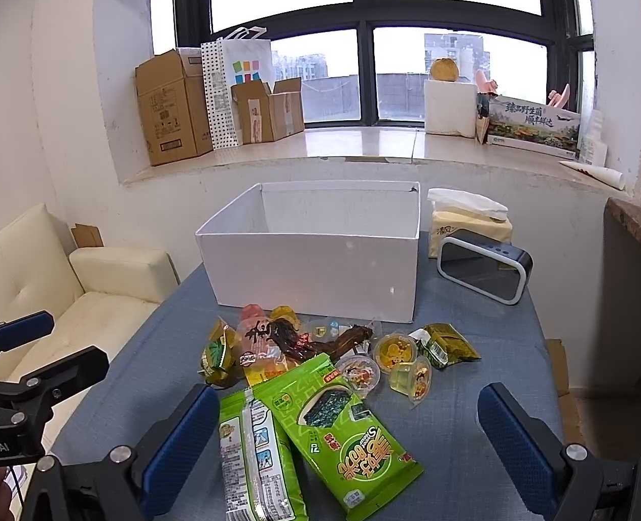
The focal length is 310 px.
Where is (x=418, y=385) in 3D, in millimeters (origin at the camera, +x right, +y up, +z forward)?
(94, -119, 272)

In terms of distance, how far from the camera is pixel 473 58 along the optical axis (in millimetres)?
857

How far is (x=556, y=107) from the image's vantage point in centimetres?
63.0

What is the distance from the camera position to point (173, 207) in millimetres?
848

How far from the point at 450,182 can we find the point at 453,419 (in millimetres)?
484

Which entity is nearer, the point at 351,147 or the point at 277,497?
the point at 277,497

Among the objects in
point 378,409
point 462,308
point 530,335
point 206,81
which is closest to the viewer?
point 378,409

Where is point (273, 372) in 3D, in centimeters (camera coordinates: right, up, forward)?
(-4.9, -11.2, 29.9)

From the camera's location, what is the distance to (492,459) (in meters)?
0.20

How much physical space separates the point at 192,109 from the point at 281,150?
379 mm

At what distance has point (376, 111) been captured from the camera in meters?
1.08

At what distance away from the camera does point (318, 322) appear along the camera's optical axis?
39.4cm

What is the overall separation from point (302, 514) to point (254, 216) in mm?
472

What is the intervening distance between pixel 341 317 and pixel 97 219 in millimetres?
1123

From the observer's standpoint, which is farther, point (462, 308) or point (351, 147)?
point (351, 147)

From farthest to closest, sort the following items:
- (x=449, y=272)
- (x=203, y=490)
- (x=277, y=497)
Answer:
(x=449, y=272) > (x=203, y=490) > (x=277, y=497)

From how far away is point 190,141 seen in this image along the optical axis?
0.91 meters

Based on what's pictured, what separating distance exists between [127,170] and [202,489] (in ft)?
3.35

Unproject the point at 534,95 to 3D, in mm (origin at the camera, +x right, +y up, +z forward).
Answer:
(767, 649, 838)

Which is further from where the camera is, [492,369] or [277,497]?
[492,369]

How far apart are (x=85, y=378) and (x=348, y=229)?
0.48 meters

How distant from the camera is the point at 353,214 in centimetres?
53.3

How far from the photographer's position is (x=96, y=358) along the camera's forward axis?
124 mm
